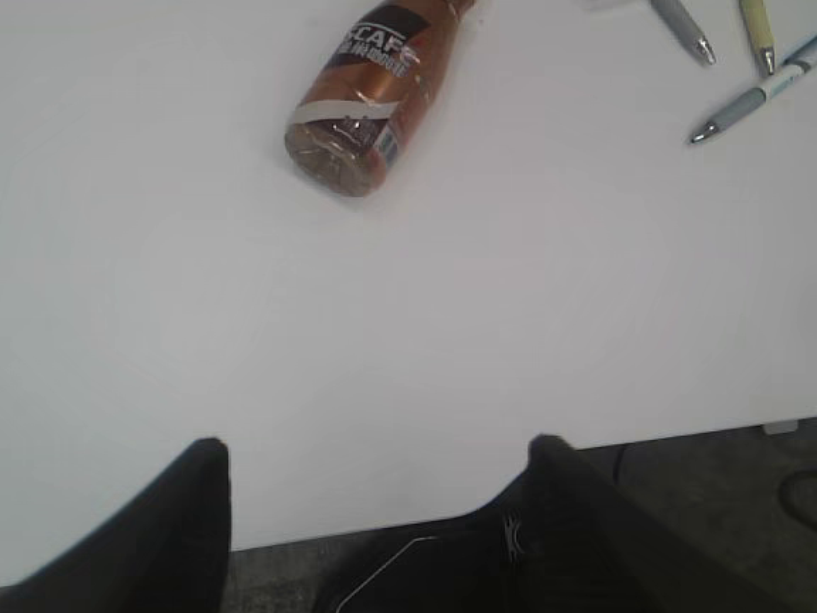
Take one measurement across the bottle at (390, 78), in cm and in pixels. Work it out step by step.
Actual size ~ 5.5 cm
Endpoints: (341, 46), (430, 104)
Size in the image = sqrt((430 - 341)**2 + (104 - 46)**2) = 106 px
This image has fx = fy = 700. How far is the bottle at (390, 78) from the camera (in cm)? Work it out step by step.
Distance = focal length * actual size / size in the image = 700 * 5.5 / 106 = 36.3 cm
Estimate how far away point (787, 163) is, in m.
0.42
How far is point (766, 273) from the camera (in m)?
0.41
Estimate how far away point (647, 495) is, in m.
1.11
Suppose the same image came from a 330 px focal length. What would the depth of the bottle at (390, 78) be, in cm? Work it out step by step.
Distance = focal length * actual size / size in the image = 330 * 5.5 / 106 = 17.1 cm
